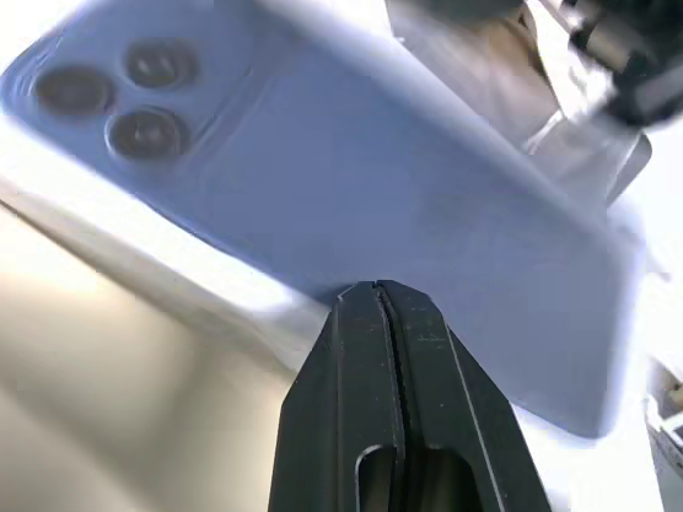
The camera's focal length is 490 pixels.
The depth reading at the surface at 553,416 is 10.9 centimeters.
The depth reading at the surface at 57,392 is 10.0 centimeters.
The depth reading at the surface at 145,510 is 9.5 centimeters.
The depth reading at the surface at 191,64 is 11.2 centimeters.
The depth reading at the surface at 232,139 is 10.8 centimeters.
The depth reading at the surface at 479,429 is 6.0 centimeters.
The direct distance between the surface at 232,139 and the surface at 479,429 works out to 8.0 centimeters.
